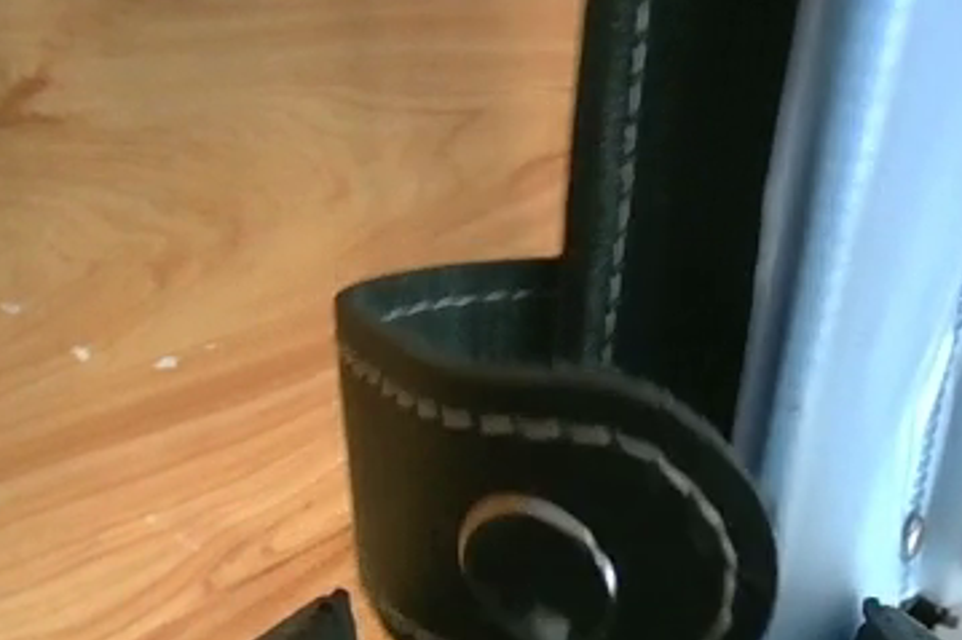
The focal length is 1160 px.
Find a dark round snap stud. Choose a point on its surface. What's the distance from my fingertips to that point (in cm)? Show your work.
Where the fingertips would meet: pixel (604, 626), depth: about 14.9 cm
Dark round snap stud: pixel (534, 566), depth: about 8.2 cm
Forward = object depth - fingertip depth = 8.2 - 14.9 = -6.7 cm
Right of the fingertips: about -0.4 cm
Down from the fingertips: about -1.2 cm
Total distance = sqrt(forward^2 + right^2 + down^2) = sqrt((-6.7)^2 + (-0.4)^2 + (-1.2)^2) = 6.8 cm
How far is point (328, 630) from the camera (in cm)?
13.0
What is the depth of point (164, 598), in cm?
30.6
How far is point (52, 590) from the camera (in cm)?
27.4
